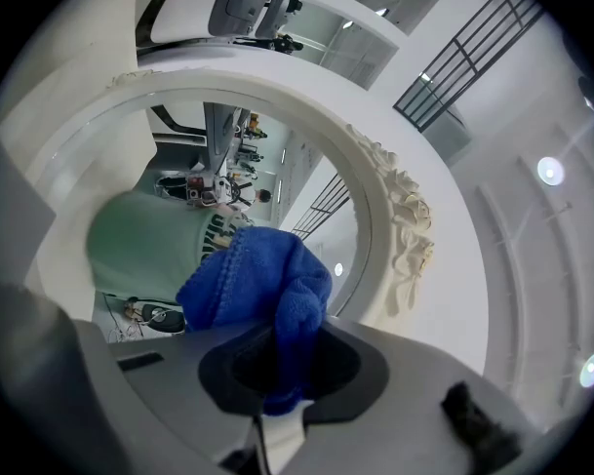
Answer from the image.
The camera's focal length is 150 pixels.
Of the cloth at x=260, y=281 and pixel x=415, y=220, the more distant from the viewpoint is pixel x=415, y=220.
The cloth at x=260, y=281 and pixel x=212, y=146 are 970 millimeters apart.
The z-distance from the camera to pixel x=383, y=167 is 194 millimeters.
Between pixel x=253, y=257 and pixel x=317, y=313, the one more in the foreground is pixel x=317, y=313.
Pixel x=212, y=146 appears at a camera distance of 728 millimeters.
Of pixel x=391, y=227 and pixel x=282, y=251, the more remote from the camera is pixel x=391, y=227.
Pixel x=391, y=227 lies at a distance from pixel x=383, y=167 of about 108 millimeters.
